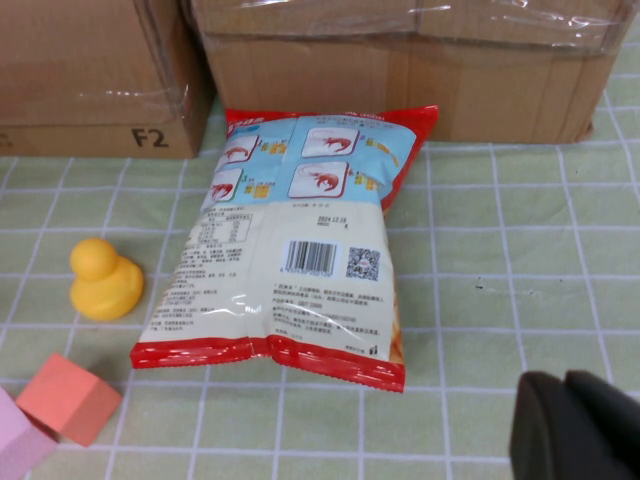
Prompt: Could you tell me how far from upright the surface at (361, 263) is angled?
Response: Approximately 78°

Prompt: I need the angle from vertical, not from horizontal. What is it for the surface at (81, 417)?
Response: Approximately 2°

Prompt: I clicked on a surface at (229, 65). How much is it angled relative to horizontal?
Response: Approximately 88°

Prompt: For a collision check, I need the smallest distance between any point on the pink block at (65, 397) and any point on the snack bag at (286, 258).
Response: Approximately 1.7 centimetres

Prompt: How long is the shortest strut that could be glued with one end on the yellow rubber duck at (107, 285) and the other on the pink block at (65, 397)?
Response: Approximately 4.4 centimetres

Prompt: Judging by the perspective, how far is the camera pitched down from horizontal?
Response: Approximately 53°

